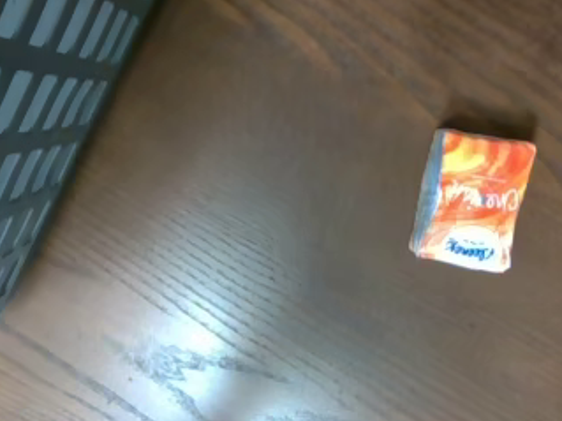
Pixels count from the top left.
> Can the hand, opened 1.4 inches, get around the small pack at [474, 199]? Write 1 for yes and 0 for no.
0
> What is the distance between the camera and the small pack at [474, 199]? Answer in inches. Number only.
12.5
